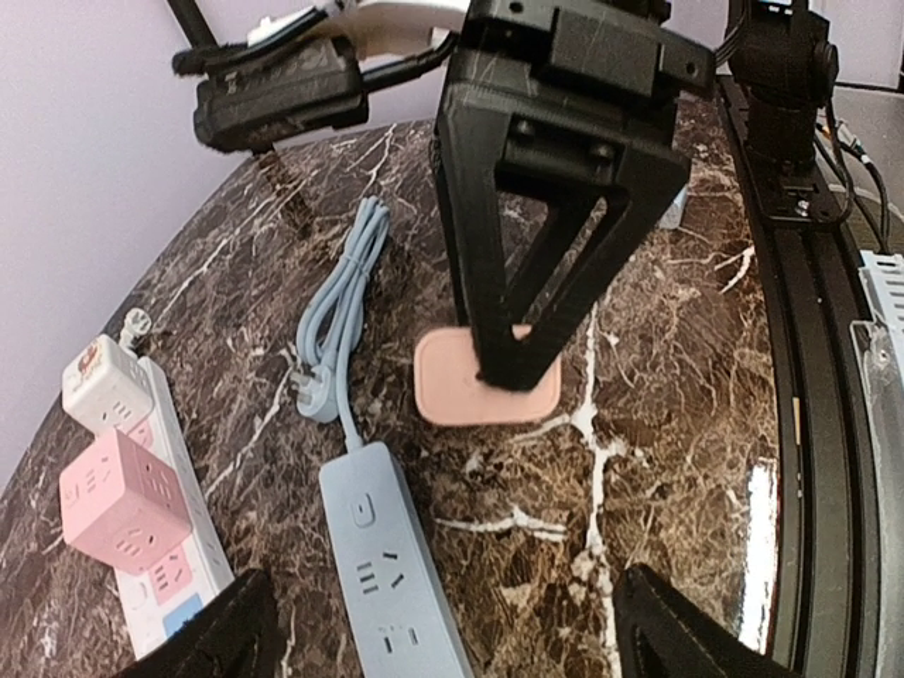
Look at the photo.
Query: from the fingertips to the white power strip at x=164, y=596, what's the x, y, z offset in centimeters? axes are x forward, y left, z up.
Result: [13.5, 16.5, -9.7]
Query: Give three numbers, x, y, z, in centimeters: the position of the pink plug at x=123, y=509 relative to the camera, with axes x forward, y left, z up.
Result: [21.4, 17.2, -9.1]
